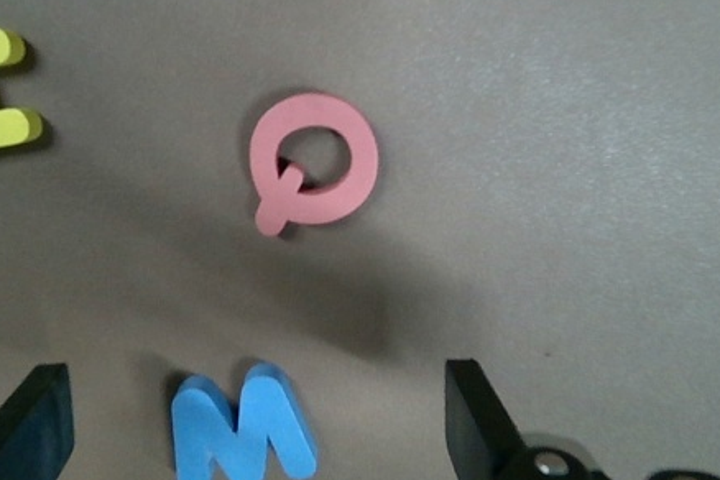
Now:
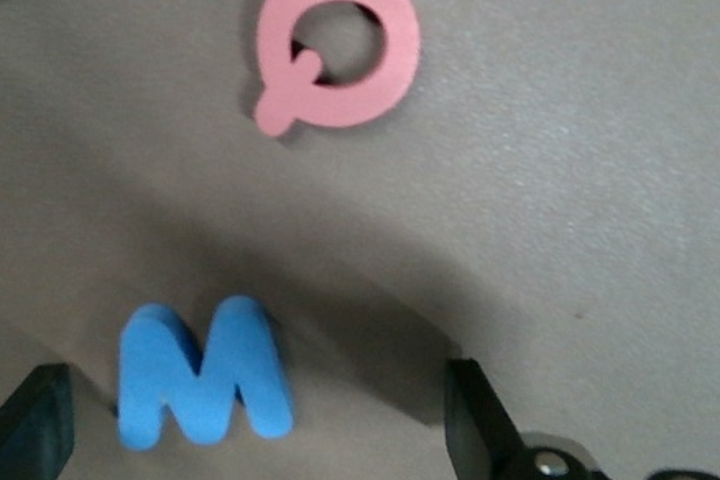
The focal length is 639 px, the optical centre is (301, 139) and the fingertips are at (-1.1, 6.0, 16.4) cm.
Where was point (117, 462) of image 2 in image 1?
out of view
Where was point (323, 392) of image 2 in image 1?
[341, 436]
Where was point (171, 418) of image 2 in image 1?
[218, 468]
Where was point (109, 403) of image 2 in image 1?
[168, 461]
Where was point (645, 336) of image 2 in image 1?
[610, 365]
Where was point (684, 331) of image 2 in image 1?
[644, 358]
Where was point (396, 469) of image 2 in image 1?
out of view
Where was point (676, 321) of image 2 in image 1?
[635, 350]
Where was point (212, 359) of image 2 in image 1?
[246, 416]
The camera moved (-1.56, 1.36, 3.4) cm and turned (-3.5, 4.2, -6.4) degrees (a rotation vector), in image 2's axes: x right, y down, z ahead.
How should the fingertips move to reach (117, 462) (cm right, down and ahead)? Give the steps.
In image 1: out of view, so can't triangulate
Depth by eye ≈ 14.7 cm
Right of the camera = (x - centre x) × depth / focal length = (117 - 301) × 14.7 / 639 = -4.2 cm
Down from the camera = (y - centre y) × depth / focal length = (462 - 139) × 14.7 / 639 = 7.4 cm
Offset = (right, down, depth) - fingertips = (-4.2, 7.4, 14.7) - (-1.1, 6.0, 16.4) = (-3.1, 1.4, -1.7) cm
Between the fingers? maybe
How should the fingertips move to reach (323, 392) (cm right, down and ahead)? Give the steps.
In image 1: (341, 436)
Lens distortion: small
Without the rotation = (341, 436) rotated by (3.5, -4.2, 6.4) degrees = (263, 390)
Disparity in x = 263 - 323 = -60 px
Pixels from centre = 263 - 301 = -38 px
Depth = (focal length × move right - pixels from centre × move ahead) / disparity = (639 × (-1.56) - (-38) × 3.4) / (-60) = (-996.84 - (-129.2)) / (-60) = -867.64 / (-60) = 14.5 cm
Right of the camera = (x - centre x) × depth / focal length = (323 - 301) × 14.5 / 639 = 0.5 cm
Down from the camera = (y - centre y) × depth / focal length = (392 - 139) × 14.5 / 639 = 5.7 cm
Offset = (right, down, depth) - fingertips = (0.5, 5.7, 14.5) - (-1.1, 6.0, 16.4) = (1.6, -0.3, -1.9) cm
Between the fingers? yes
